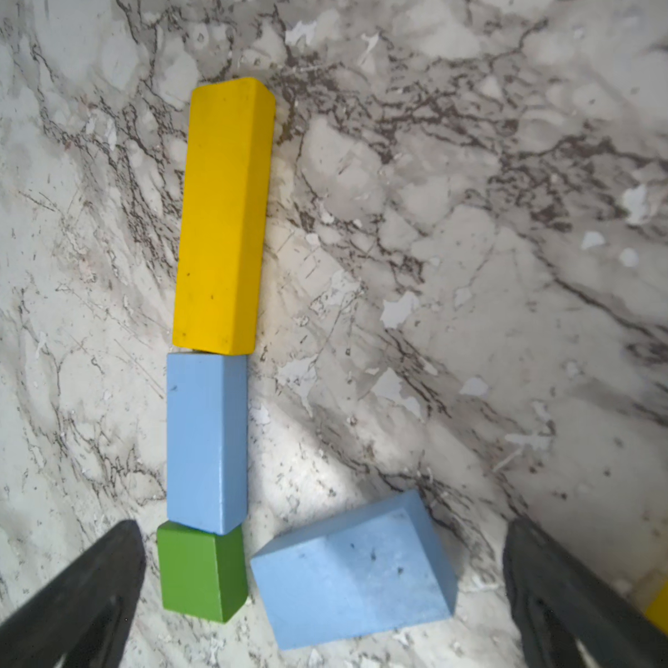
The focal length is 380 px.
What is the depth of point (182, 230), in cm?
14.2
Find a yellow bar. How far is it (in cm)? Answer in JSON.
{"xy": [230, 126], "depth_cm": 13.2}
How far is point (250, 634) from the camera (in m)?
0.15
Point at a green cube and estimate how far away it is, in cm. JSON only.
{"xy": [201, 560], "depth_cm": 13.8}
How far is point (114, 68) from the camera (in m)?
0.18
